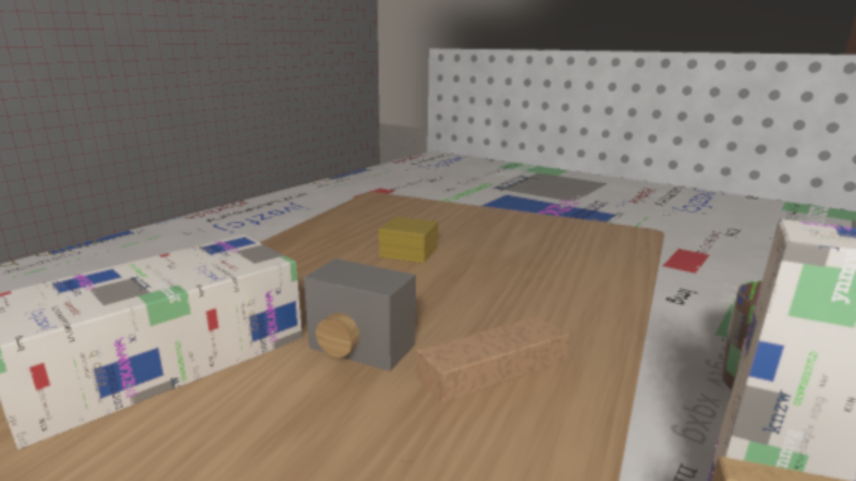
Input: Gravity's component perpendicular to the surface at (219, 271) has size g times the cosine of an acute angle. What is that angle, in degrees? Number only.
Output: 0
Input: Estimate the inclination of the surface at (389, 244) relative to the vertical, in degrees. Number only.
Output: 0
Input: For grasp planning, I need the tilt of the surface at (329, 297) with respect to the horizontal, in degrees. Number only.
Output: 90
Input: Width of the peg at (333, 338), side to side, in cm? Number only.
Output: 2.6
